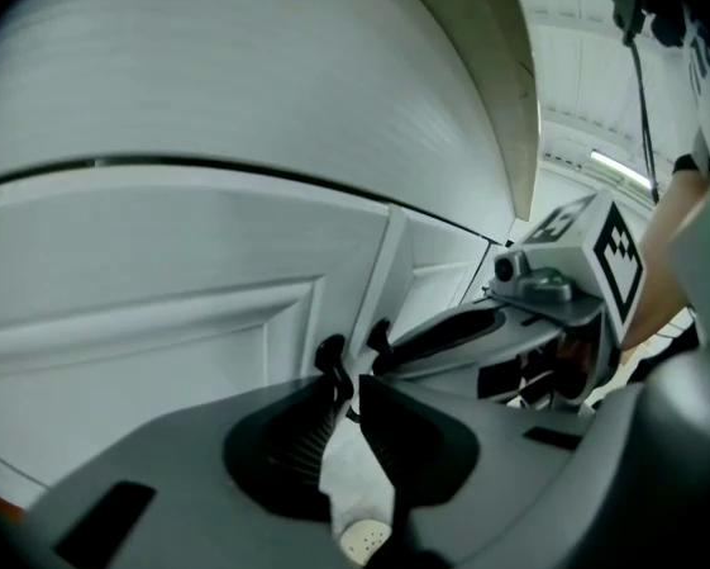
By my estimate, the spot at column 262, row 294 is 2.8 in from the camera.
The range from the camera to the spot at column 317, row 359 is 4.1 in.
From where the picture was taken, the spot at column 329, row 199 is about 2.8 in away.
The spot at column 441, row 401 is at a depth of 2.5 in.
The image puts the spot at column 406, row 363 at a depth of 3.9 in.
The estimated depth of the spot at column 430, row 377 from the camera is 3.3 in.
